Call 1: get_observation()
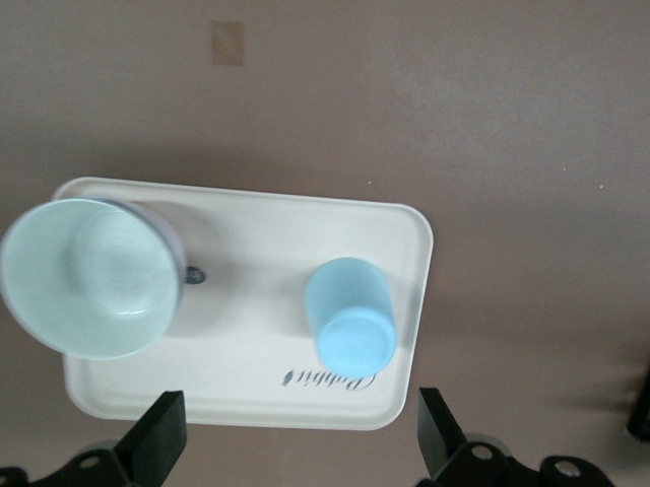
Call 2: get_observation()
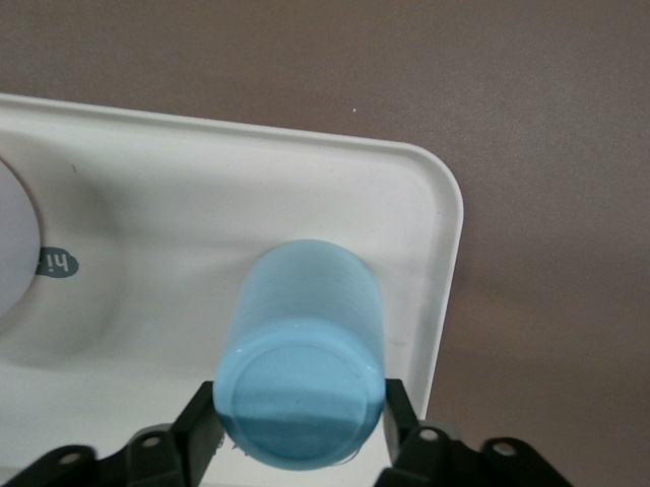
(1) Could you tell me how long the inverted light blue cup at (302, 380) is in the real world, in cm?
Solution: I'd say 9.7 centimeters.
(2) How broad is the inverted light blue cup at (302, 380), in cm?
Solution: That'd be about 5.6 centimeters.
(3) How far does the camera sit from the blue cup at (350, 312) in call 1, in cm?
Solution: I'd estimate 25.8 centimeters.
